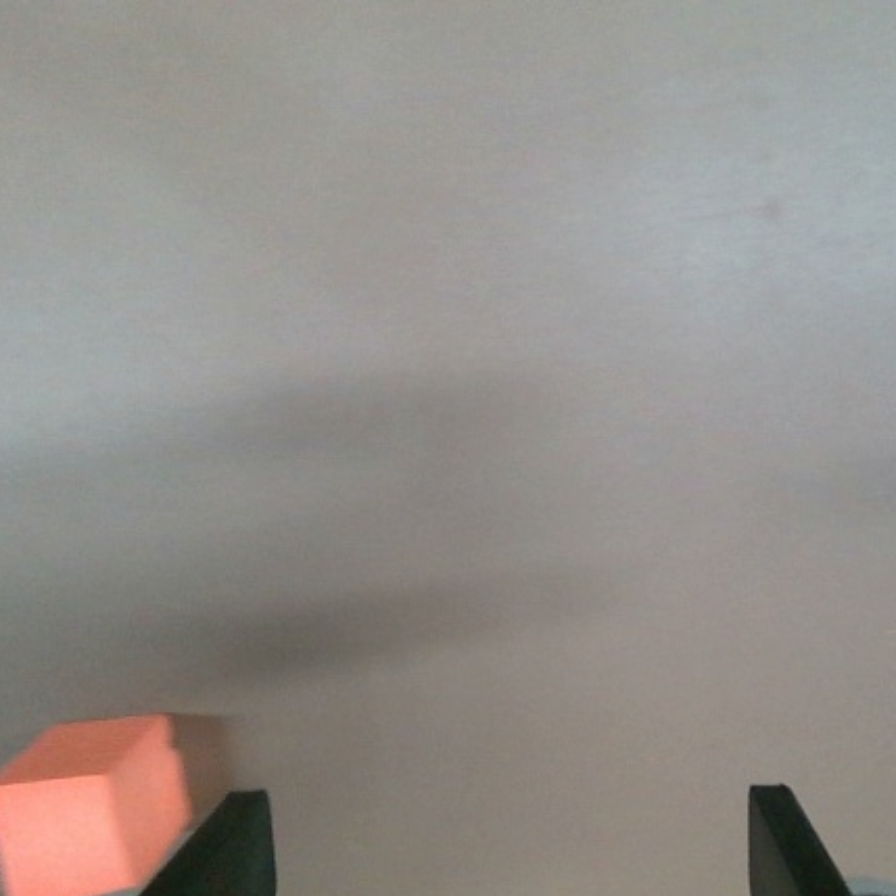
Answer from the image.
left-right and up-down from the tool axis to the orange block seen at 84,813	7.9 inches to the left, 3.9 inches down
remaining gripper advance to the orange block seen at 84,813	7.2 inches
